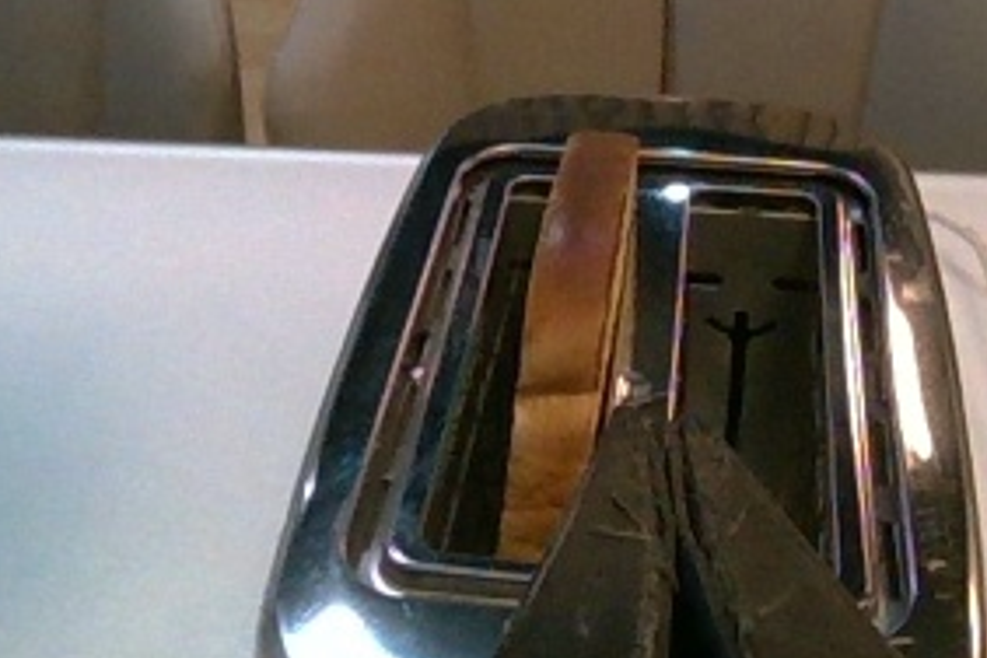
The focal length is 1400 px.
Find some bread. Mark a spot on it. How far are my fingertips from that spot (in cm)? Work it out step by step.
Where the fingertips would meet: at (652, 458), depth: about 10.0 cm
Bread: at (568, 306), depth: about 32.7 cm
Ahead = object depth - fingertip depth = 32.7 - 10.0 = 22.7 cm
Right of the fingertips: about -0.2 cm
Down from the fingertips: about 1.5 cm
Total distance = sqrt(ahead^2 + right^2 + down^2) = sqrt(22.7^2 + (-0.2)^2 + 1.5^2) = 22.8 cm
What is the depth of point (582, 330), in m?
0.324
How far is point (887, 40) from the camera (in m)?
0.884
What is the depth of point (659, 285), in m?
0.381
